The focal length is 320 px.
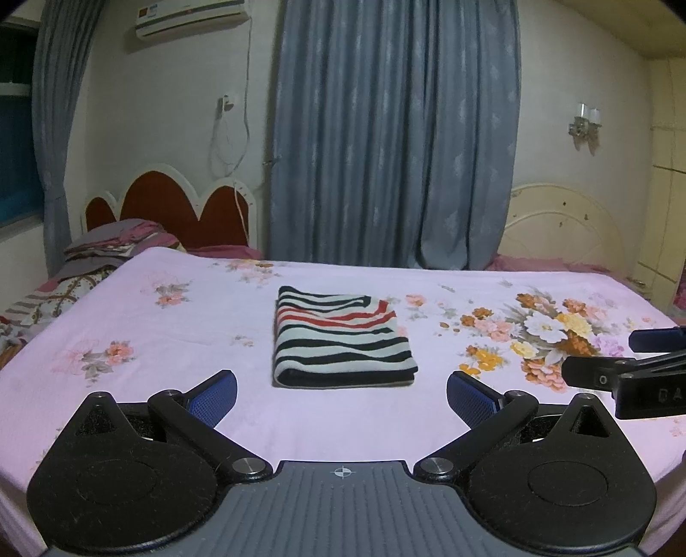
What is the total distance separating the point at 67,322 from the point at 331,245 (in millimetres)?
1518

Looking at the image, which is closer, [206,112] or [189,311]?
[189,311]

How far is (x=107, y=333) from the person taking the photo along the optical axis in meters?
0.54

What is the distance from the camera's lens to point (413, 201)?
1.76m

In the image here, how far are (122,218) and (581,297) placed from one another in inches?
100.69

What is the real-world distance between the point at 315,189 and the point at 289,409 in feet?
5.10

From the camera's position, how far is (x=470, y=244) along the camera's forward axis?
5.994ft

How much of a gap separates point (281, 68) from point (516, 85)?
1408 mm

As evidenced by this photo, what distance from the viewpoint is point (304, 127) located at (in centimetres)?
160.7

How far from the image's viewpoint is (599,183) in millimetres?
1666

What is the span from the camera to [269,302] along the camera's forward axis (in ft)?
2.42

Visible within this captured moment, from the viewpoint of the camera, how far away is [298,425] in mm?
413

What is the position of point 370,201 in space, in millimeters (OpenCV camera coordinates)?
(172, -546, 1766)

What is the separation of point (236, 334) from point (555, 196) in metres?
2.16

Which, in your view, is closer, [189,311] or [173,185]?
[189,311]

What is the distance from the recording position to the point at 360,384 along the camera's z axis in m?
0.49

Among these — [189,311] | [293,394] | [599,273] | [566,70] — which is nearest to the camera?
[293,394]

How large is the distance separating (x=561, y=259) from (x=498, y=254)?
56.2cm

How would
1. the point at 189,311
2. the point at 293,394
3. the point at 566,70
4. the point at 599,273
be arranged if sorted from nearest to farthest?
1. the point at 293,394
2. the point at 189,311
3. the point at 566,70
4. the point at 599,273

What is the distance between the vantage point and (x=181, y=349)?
53.8 centimetres

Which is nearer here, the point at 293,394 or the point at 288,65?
the point at 293,394

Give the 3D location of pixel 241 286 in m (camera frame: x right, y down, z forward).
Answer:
(-0.256, -0.027, 0.802)

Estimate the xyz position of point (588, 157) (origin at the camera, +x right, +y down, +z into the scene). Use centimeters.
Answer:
(177.1, -99.3, 160.4)
